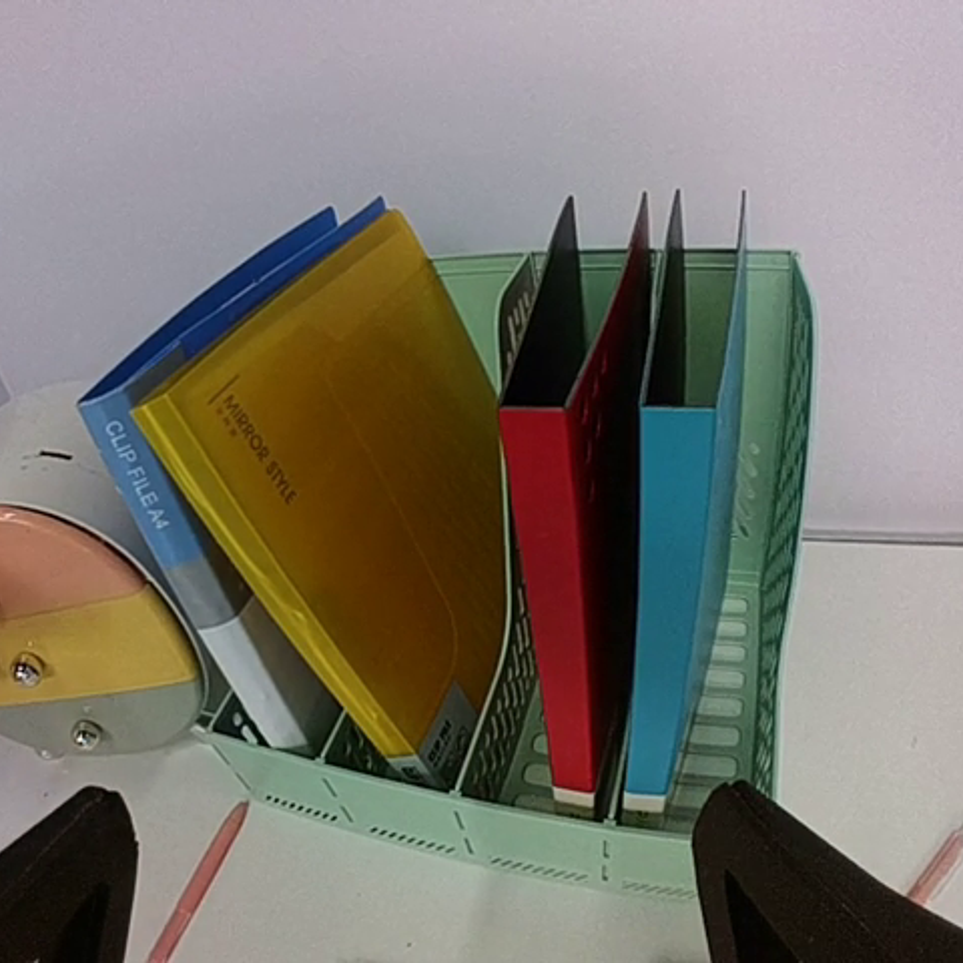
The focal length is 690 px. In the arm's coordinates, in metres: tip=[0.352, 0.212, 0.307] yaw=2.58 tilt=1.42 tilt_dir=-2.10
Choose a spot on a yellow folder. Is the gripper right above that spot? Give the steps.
Yellow folder: pixel (330, 436)
Where the gripper would land: below the image
Offset right in the image ≈ -0.053 m
Offset up in the image ≈ 0.224 m
Image right, in the arm's axes = (cos(yaw), sin(yaw)) = (cos(2.58), sin(2.58)) = (-0.846, 0.533)
Image up, in the arm's axes = (-sin(yaw), cos(yaw)) = (-0.533, -0.846)
Move = offset right × image right + offset up × image up = -0.053 × (-0.846, 0.533) + 0.224 × (-0.533, -0.846) = (-0.075, -0.218) m
New position = tip + move = (0.352, 0.212) + (-0.075, -0.218) = (0.277, -0.006) m
Length of the move = √((-0.075)² + (-0.218)²) = 0.231 m
Lined up (within 0.02 m)? 0.231 ≥ 0.02, so no
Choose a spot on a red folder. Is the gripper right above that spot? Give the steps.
Red folder: pixel (566, 416)
Where the gripper would land: below the image
Offset right in the image ≈ 0.041 m
Offset up in the image ≈ 0.113 m
Image right, in the arm's axes = (cos(yaw), sin(yaw)) = (cos(2.58), sin(2.58)) = (-0.846, 0.533)
Image up, in the arm's axes = (-sin(yaw), cos(yaw)) = (-0.533, -0.846)
Move = offset right × image right + offset up × image up = 0.041 × (-0.846, 0.533) + 0.113 × (-0.533, -0.846) = (-0.095, -0.074) m
New position = tip + move = (0.352, 0.212) + (-0.095, -0.074) = (0.257, 0.138) m
Length of the move = √((-0.095)² + (-0.074)²) = 0.120 m
Lined up (within 0.02 m)? 0.120 ≥ 0.02, so no
